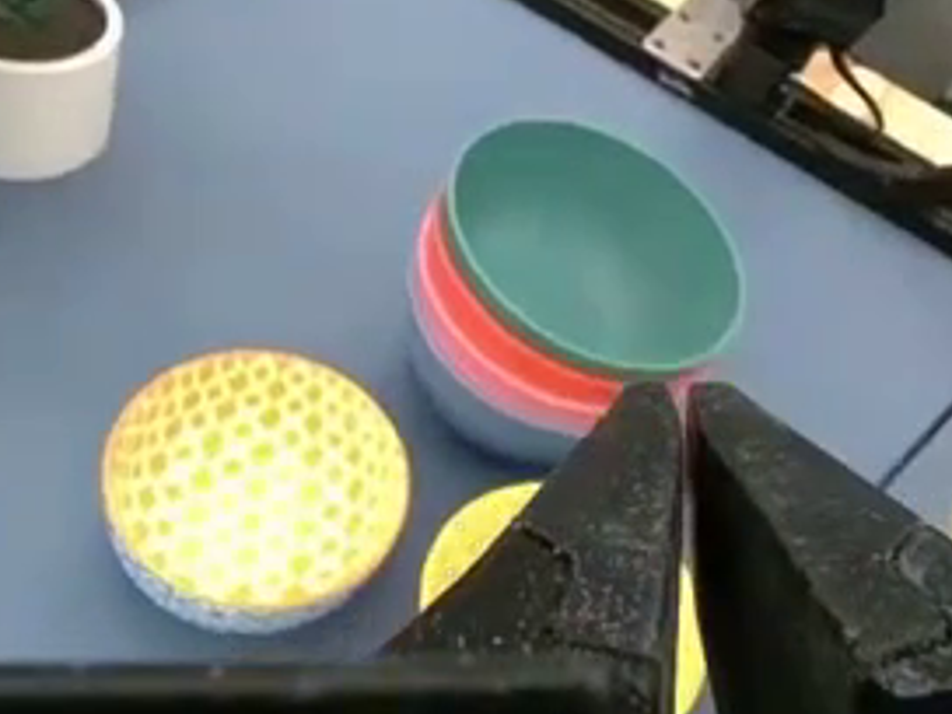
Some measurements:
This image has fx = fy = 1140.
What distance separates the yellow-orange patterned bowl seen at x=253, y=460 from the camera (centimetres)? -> About 44.9cm
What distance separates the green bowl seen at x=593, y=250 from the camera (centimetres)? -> About 58.8cm
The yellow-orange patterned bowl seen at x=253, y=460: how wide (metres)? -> About 0.117m
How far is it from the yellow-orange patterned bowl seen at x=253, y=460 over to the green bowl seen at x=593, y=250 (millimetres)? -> About 212mm
